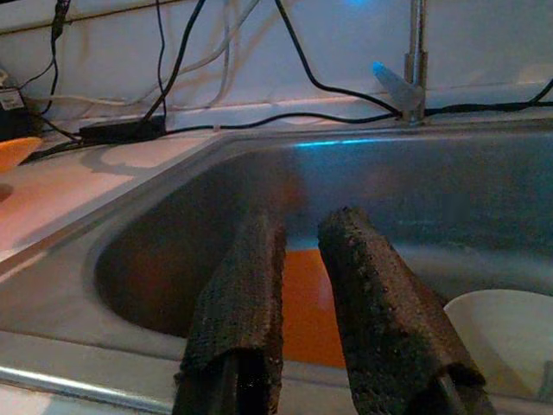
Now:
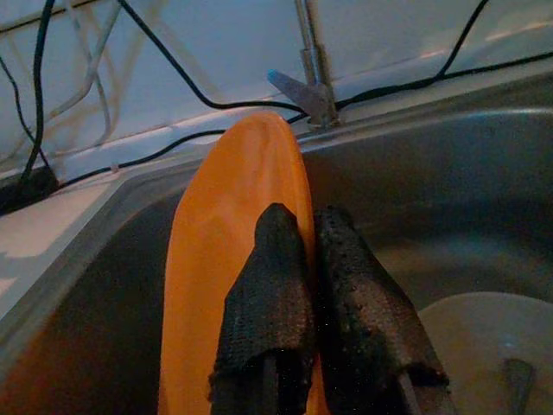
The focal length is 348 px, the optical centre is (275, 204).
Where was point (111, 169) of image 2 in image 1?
[213, 128]
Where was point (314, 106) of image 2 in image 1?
[407, 101]
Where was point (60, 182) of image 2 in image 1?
[168, 130]
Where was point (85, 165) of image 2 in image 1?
[193, 121]
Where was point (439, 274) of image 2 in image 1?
[493, 285]
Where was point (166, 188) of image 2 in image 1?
[259, 145]
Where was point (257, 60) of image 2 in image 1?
[364, 57]
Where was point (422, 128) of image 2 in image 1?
[506, 139]
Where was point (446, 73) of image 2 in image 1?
[540, 100]
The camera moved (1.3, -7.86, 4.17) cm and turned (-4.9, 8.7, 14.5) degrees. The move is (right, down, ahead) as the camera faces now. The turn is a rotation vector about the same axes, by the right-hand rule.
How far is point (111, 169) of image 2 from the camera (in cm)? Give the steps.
Same point in image 1: (213, 128)
Lens distortion: small
With the camera's turn undone = (213, 128) rotated by (4.9, -8.7, -14.5) degrees = (133, 119)
Disparity in y = 119 - 169 = -50 px
Pixels from centre = 119 - 204 = -85 px
Depth = (focal length * move down - pixels from centre * move ahead) / disparity = (348 * (-7.86) - (-85) * 4.17) / (-50) = (-2735.28 - (-354.45)) / (-50) = -2380.83 / (-50) = 47.6 cm
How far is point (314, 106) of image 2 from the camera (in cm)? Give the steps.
Same point in image 1: (407, 101)
Lens distortion: small
With the camera's turn undone = (407, 101) rotated by (4.9, -8.7, -14.5) degrees = (320, 49)
Disparity in y = 49 - 106 = -57 px
Pixels from centre = 49 - 204 = -155 px
Depth = (focal length * move down - pixels from centre * move ahead) / disparity = (348 * (-7.86) - (-155) * 4.17) / (-57) = (-2735.28 - (-646.35)) / (-57) = -2088.93 / (-57) = 36.6 cm
